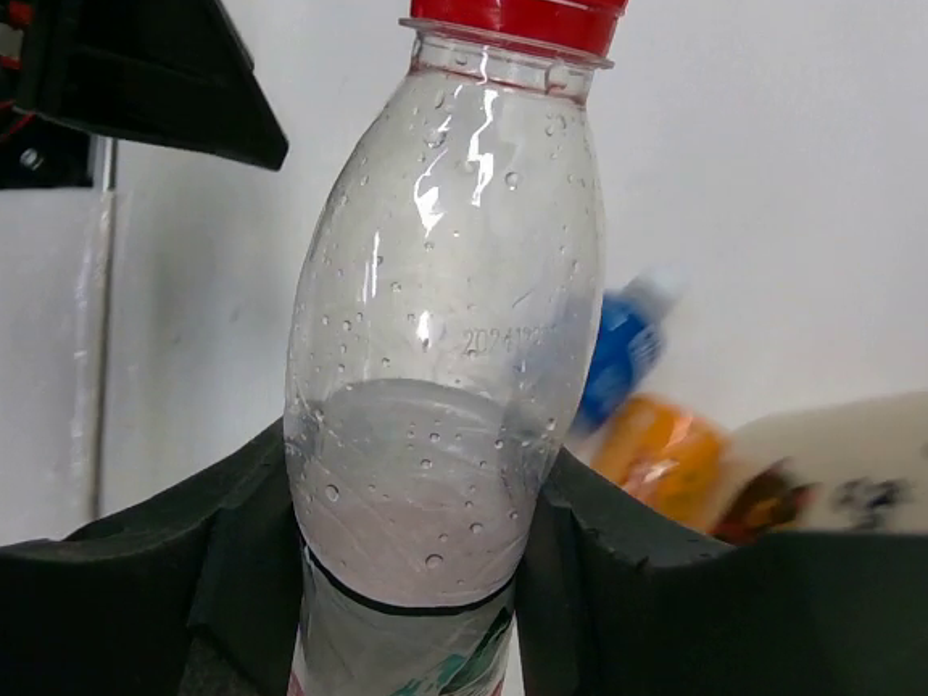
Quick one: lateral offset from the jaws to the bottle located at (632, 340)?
0.116 m to the right.
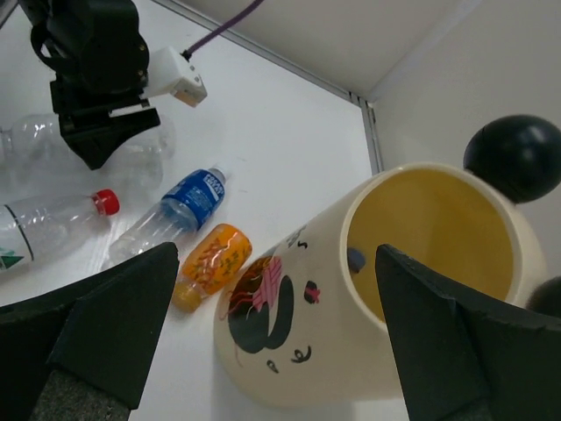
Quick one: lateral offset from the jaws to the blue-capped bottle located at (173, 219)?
0.150 m to the left.
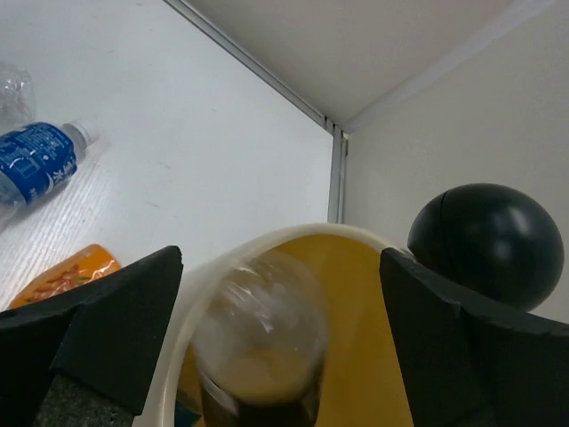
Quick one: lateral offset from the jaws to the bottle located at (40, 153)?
0.234 m to the left.
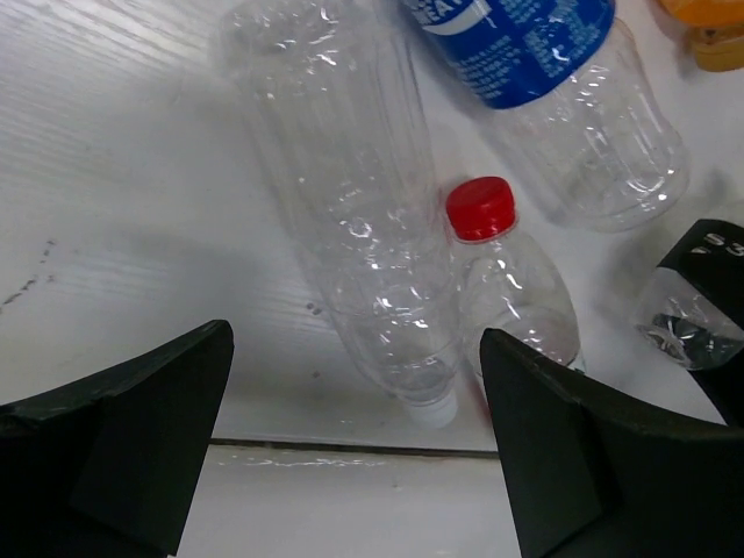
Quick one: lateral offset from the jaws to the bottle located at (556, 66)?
0.076 m to the right.
